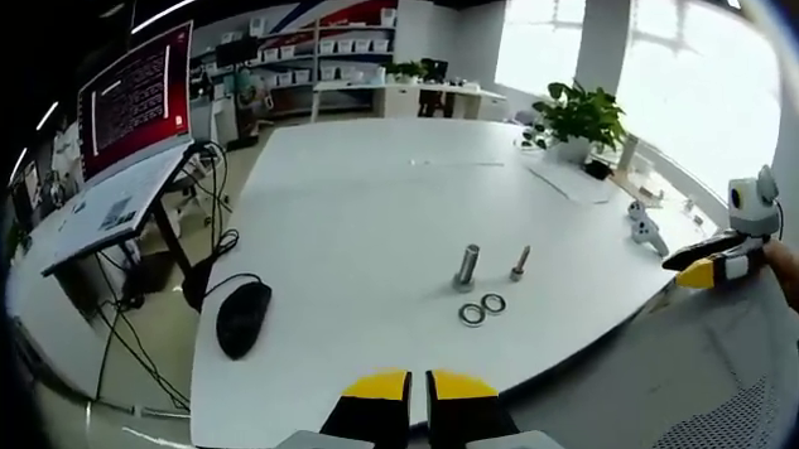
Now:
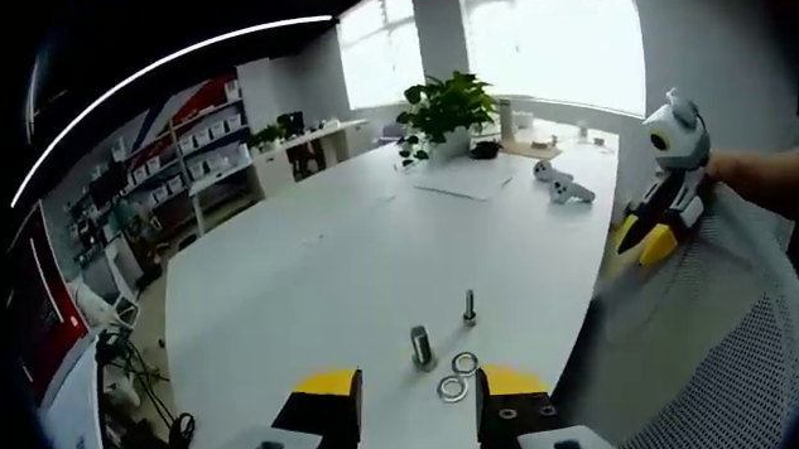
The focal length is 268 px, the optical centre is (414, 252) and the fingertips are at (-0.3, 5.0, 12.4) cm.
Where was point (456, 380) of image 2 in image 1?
[479, 311]
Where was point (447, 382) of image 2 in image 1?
[471, 308]
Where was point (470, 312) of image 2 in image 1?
[519, 267]
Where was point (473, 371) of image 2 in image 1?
[495, 313]
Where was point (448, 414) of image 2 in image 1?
[460, 334]
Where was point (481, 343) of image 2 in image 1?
[514, 298]
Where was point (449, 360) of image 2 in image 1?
[483, 294]
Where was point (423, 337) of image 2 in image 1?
[474, 256]
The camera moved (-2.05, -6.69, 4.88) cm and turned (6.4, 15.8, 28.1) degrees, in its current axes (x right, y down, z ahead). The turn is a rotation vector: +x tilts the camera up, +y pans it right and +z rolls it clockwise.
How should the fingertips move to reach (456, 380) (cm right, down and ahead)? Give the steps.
Match in image 1: (479, 311)
Lens distortion: too large to triangulate
Depth by eye ≈ 29.6 cm
Right of the camera ≈ 5.1 cm
Down from the camera ≈ 15.7 cm
Offset = (right, down, depth) − fingertips = (5.1, 15.7, 29.6) − (-0.3, 5.0, 12.4) = (5.4, 10.7, 17.2) cm
Between the fingers? no
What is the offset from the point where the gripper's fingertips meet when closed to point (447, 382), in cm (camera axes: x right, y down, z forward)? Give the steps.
Match in image 1: (471, 308)
Lens distortion: too large to triangulate
Depth by eye ≈ 29.6 cm
Right of the camera ≈ 4.0 cm
Down from the camera ≈ 15.9 cm
Offset = (right, down, depth) − fingertips = (4.0, 15.9, 29.6) − (-0.3, 5.0, 12.4) = (4.3, 10.9, 17.2) cm
Between the fingers? no
